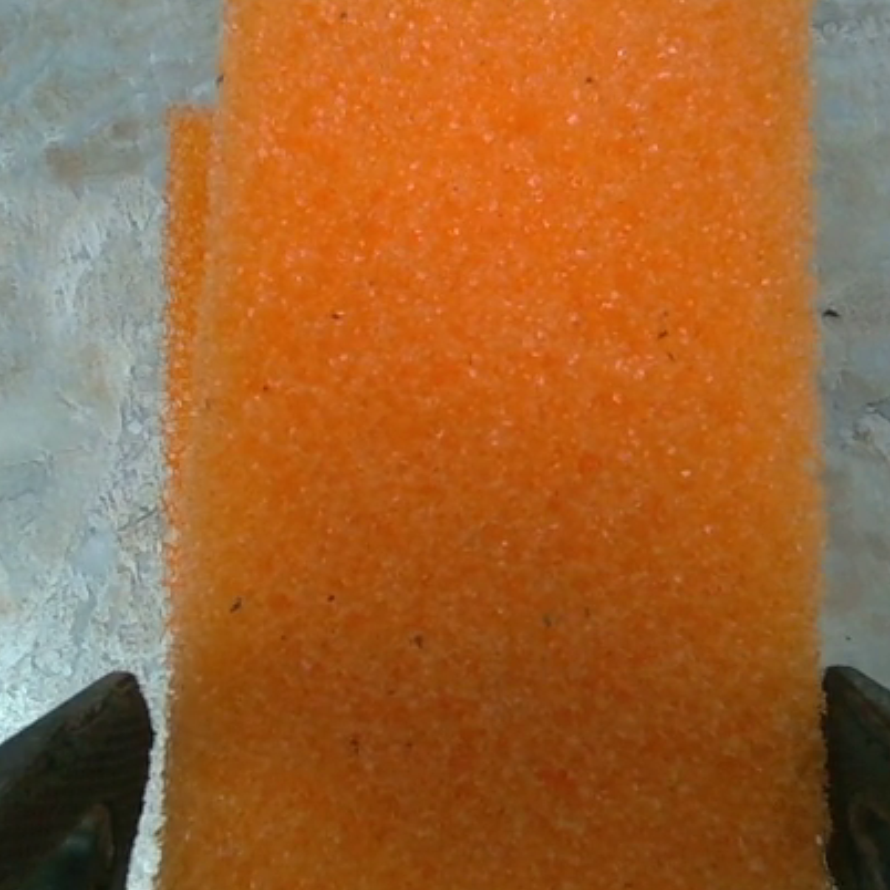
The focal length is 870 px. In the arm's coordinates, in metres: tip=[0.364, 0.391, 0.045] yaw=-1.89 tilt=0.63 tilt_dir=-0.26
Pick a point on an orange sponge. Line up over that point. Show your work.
Orange sponge: at (494, 501)
Spot straight below the gripper: (480, 718)
Gap right in the picture: about 0.002 m
Gap up in the picture: about 0.023 m
Picture right, in the arm's axes = (cos(yaw), sin(yaw)) = (cos(-1.89), sin(-1.89)) = (-0.314, -0.949)
Picture up, in the arm's axes = (-sin(yaw), cos(yaw)) = (0.949, -0.314)
Move = gap right * picture right + gap up * picture up = 0.002 * (-0.314, -0.949) + 0.023 * (0.949, -0.314) = (0.021, -0.009) m
New position = tip + move = (0.364, 0.391) + (0.021, -0.009) = (0.385, 0.382) m
Length of the move = sqrt(0.021^2 + (-0.009)^2) = 0.023 m
Already lined up (within 0.02 m)? 0.023 >= 0.02, so no
